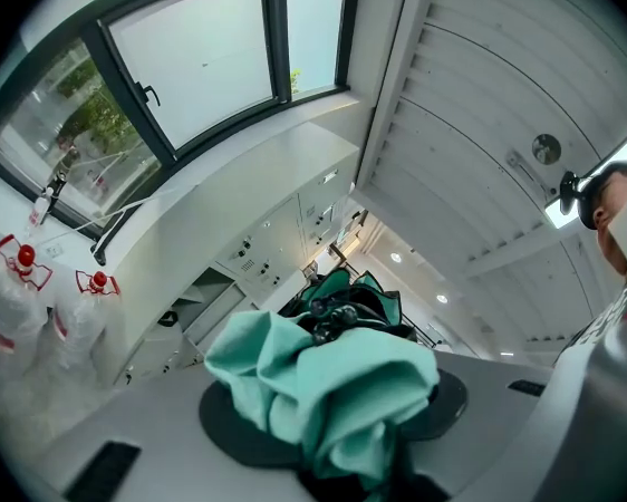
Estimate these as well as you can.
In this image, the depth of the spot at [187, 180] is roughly 805 mm.
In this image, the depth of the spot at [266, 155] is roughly 838 mm.
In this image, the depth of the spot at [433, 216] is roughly 1874 mm.
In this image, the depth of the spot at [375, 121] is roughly 1423 mm.
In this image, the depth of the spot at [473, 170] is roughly 1127 mm.
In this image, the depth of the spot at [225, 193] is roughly 742 mm.
